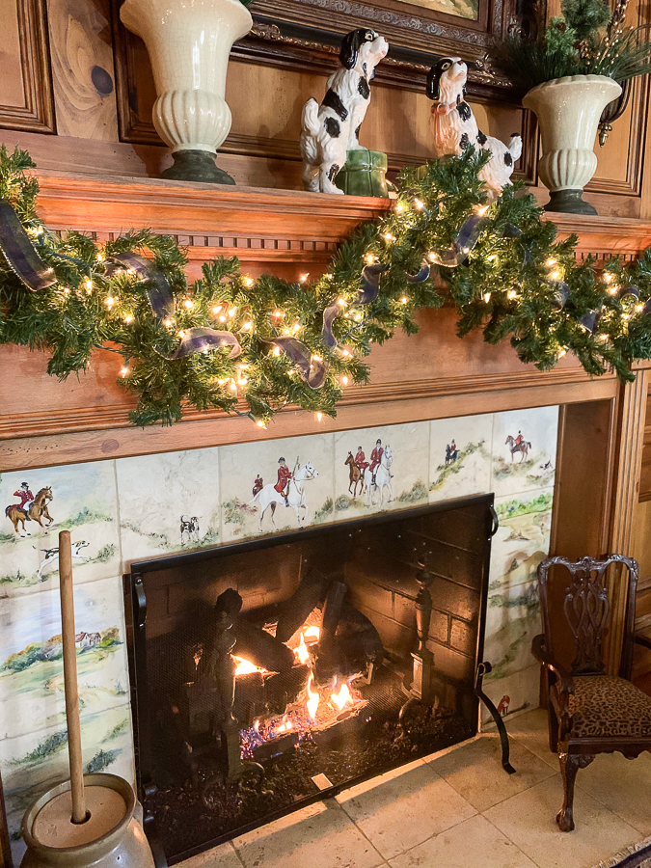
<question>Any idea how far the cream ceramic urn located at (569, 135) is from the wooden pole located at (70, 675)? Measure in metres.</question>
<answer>1.79 m</answer>
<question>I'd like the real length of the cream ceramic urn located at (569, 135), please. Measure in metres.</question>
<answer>0.35 m</answer>
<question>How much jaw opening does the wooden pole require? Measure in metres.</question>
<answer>0.03 m</answer>
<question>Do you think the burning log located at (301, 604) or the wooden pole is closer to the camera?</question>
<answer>the wooden pole</answer>
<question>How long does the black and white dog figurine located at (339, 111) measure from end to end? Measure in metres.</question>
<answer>0.38 m</answer>
